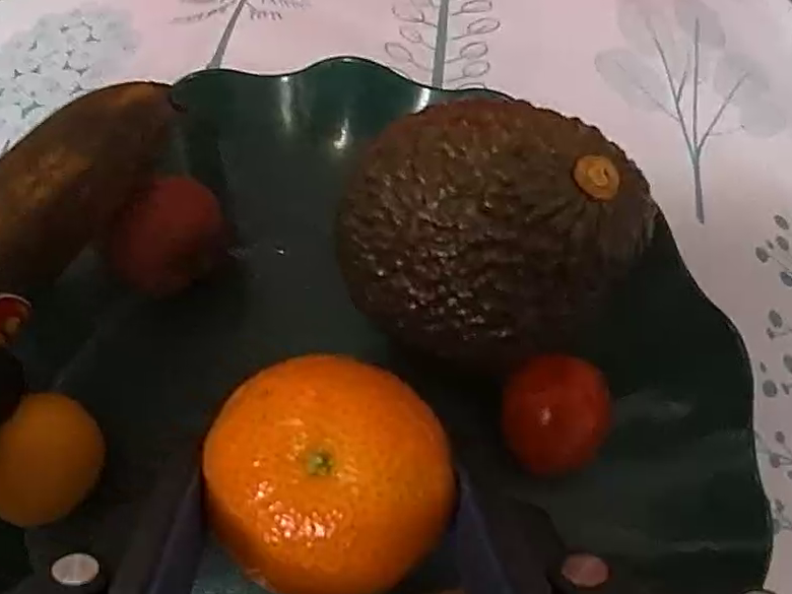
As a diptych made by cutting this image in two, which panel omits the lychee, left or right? right
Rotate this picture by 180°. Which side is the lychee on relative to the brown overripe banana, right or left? left
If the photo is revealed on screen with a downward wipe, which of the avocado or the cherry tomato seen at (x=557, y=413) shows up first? the avocado
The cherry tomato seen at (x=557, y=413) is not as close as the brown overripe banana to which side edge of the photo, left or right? left
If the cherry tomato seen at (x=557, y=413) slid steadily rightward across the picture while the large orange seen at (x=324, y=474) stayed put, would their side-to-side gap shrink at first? no
